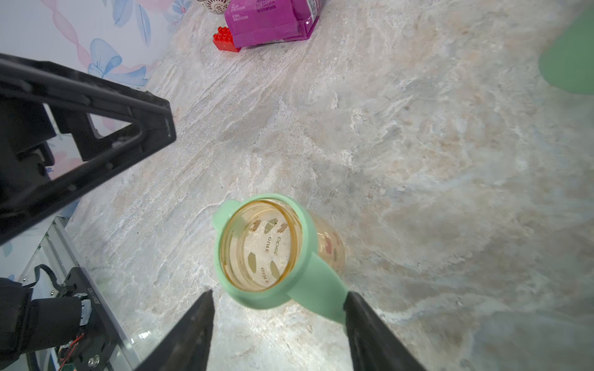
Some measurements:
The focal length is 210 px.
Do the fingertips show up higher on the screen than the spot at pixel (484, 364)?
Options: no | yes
yes
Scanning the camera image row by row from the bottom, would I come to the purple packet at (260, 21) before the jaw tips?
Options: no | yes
no
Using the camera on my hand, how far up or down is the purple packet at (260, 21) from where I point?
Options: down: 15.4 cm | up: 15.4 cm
up: 15.4 cm
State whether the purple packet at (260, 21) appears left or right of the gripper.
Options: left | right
left
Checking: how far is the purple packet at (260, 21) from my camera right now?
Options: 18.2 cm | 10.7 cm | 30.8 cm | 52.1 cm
30.8 cm
